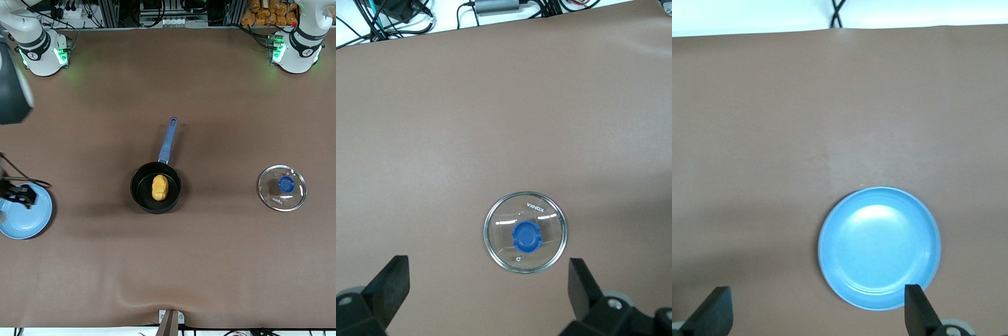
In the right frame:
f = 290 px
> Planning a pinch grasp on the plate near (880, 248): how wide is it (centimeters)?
I'd say 20.2 cm.
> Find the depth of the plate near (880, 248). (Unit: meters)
About 0.484 m.
